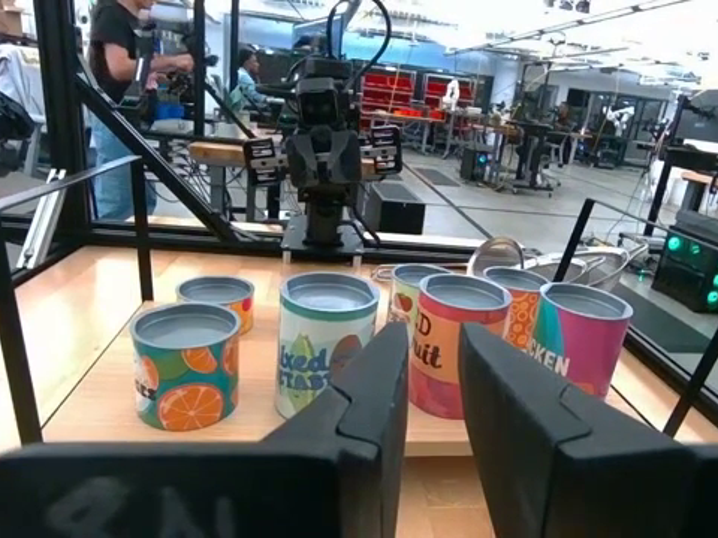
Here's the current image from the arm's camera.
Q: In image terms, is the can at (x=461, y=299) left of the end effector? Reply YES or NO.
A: NO
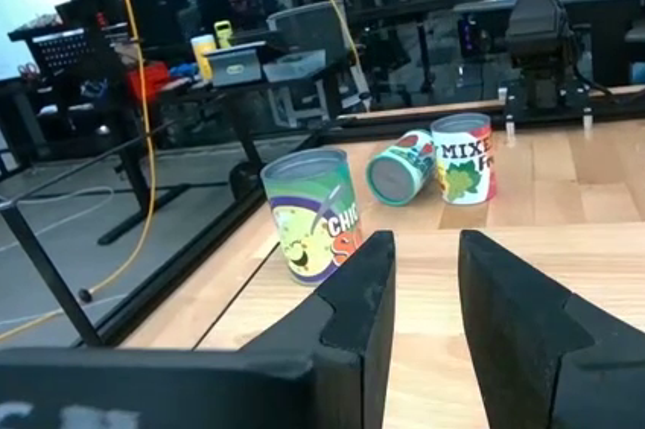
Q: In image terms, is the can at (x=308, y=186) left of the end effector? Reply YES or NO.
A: YES
